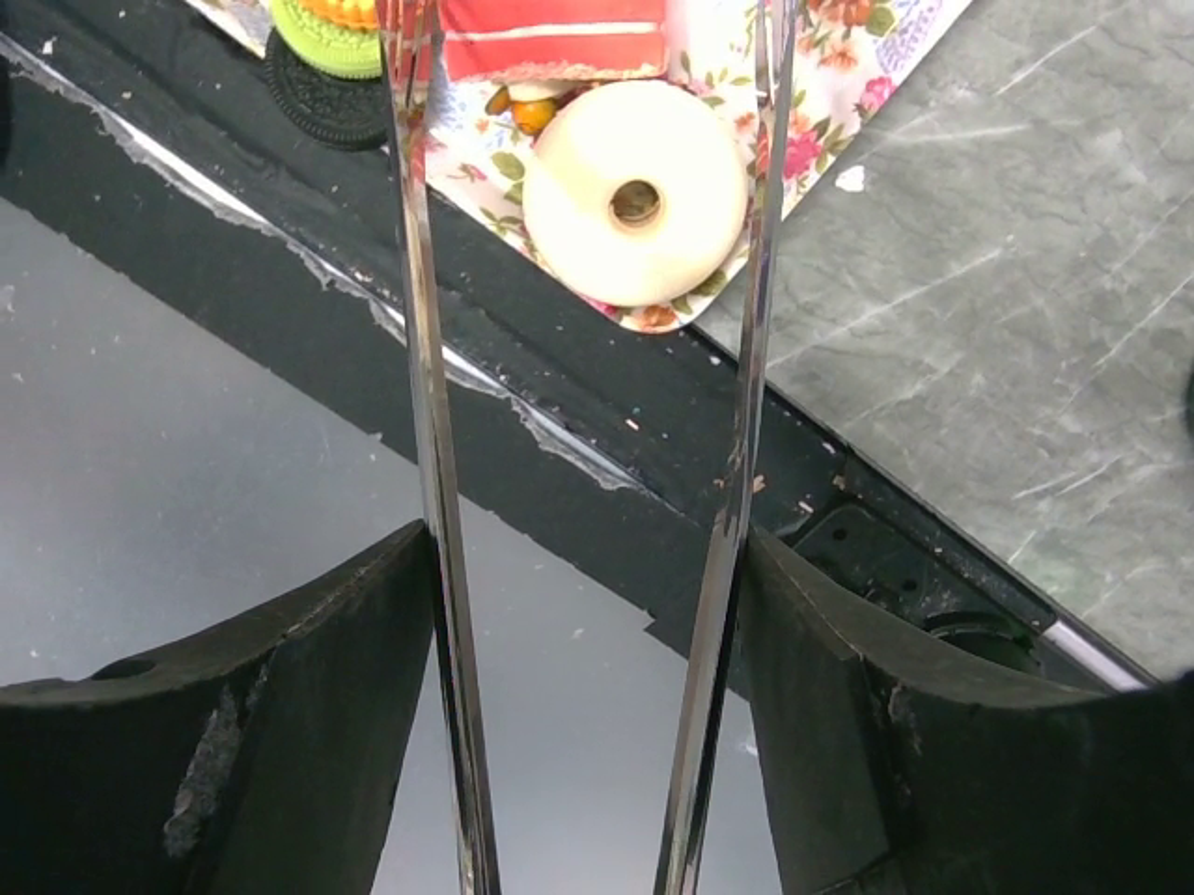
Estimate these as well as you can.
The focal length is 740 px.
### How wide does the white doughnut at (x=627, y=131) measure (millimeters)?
68

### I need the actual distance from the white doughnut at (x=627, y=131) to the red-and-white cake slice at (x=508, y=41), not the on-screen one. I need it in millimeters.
43

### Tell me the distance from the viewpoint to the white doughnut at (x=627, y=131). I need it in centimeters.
21.4

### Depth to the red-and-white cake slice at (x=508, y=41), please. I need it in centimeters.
21.2

